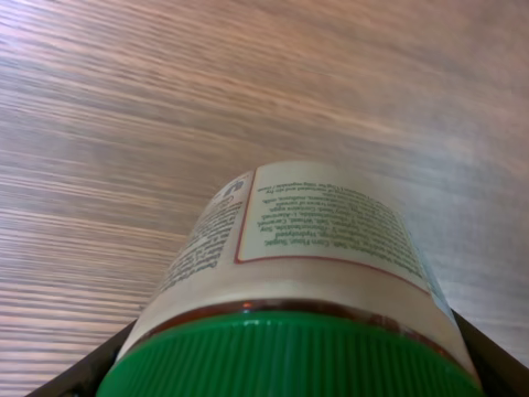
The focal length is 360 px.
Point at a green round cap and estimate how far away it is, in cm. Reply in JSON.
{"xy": [261, 353], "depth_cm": 5.0}
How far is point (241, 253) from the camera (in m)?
0.07
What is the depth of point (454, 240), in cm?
26.3
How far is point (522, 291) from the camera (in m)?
0.29
